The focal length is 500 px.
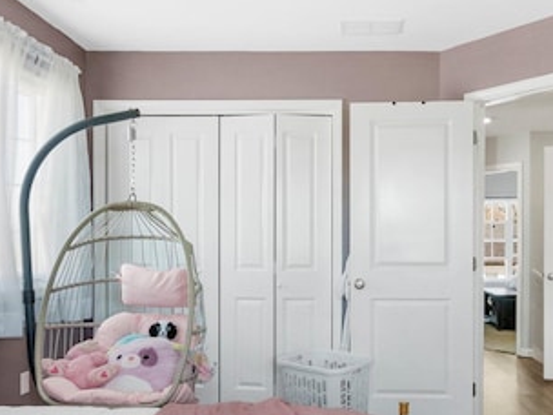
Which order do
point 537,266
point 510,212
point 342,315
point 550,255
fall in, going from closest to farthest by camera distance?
point 342,315, point 550,255, point 537,266, point 510,212

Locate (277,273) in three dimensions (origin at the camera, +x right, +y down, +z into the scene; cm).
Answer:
(3, 47, 343)

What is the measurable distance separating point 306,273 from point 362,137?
994mm

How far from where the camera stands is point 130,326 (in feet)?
8.92

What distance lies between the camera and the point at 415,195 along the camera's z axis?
321cm

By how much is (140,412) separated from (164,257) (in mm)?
1808

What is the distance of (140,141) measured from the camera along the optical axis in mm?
3670

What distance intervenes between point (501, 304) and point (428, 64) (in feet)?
14.1

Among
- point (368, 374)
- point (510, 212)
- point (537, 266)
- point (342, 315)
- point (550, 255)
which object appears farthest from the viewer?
point (510, 212)

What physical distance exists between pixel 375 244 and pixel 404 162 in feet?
1.87

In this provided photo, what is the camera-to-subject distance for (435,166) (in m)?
3.19

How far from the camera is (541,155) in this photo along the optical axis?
532 centimetres

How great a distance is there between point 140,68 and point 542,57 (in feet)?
8.70

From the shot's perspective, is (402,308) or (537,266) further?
(537,266)

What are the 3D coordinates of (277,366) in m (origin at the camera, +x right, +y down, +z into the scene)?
(0.02, 0.96, 2.96)

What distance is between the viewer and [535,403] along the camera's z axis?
3.52 metres

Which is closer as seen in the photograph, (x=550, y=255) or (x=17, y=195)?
(x=17, y=195)

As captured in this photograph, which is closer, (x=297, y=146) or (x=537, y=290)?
(x=297, y=146)

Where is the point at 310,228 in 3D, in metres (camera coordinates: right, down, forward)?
(0.25, 0.16, 3.45)

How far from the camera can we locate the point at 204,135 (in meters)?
3.60

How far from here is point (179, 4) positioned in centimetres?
302

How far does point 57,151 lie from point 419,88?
7.77 ft

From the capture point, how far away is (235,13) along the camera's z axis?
10.1ft
